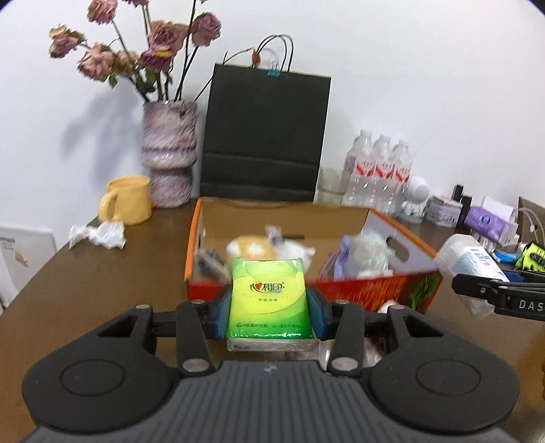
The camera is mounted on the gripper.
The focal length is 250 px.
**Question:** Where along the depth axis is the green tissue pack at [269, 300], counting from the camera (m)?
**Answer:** It's about 0.134 metres away.

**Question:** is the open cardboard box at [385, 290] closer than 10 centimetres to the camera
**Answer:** No

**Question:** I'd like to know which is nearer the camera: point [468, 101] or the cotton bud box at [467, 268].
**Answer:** The cotton bud box at [467, 268], it seems.

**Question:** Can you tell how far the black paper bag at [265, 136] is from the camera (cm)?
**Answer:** Its depth is about 50.7 centimetres.

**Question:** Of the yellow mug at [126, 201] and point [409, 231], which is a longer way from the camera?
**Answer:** Probably point [409, 231].

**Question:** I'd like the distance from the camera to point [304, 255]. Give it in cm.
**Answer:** I'd say 33.6 centimetres.

